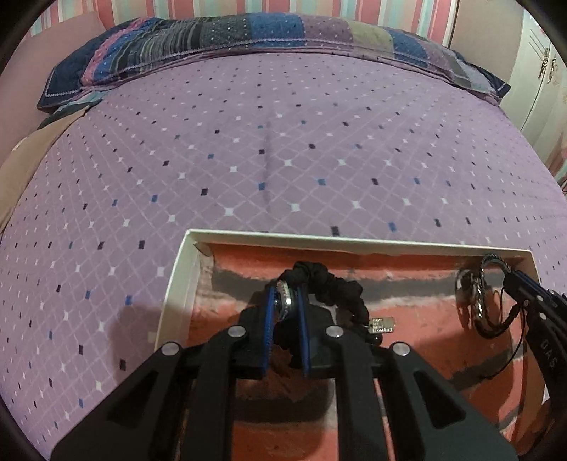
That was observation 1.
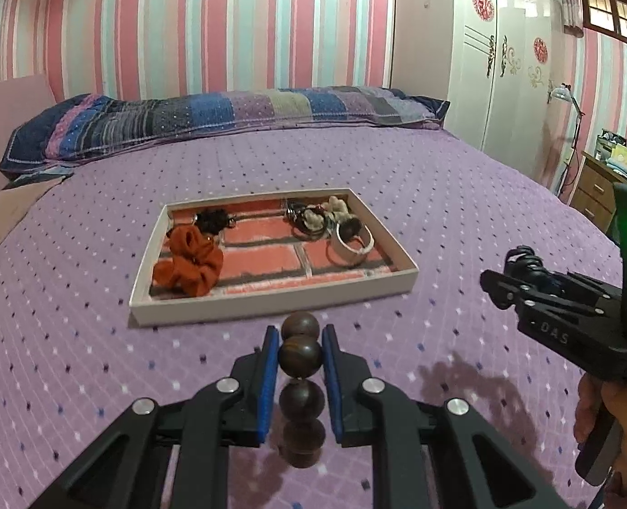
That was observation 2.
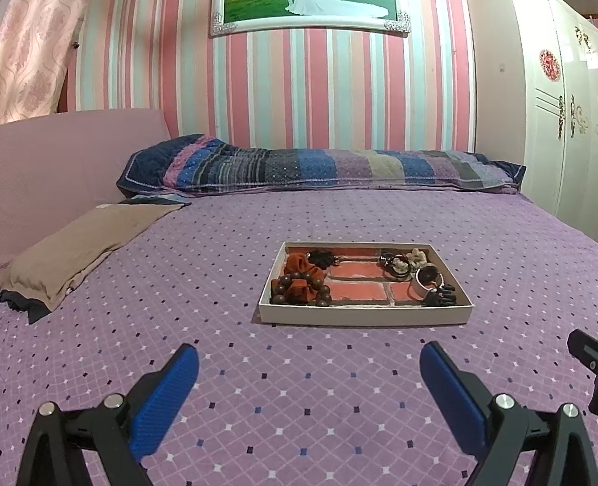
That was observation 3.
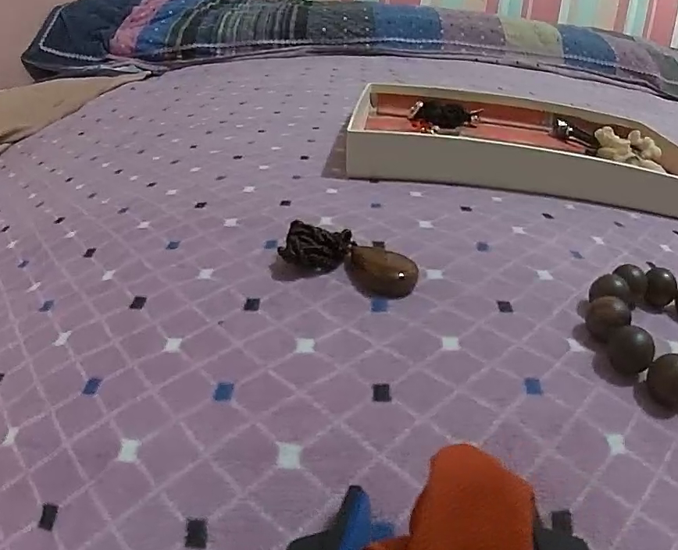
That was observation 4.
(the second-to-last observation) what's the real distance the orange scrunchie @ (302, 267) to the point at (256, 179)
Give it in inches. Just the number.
33.4
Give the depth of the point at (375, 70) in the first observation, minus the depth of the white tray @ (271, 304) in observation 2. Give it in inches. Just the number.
5.9
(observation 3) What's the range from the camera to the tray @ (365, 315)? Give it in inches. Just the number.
14.9
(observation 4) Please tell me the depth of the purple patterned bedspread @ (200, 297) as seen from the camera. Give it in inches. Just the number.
8.2
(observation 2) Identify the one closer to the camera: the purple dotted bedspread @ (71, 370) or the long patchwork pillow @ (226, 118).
purple dotted bedspread
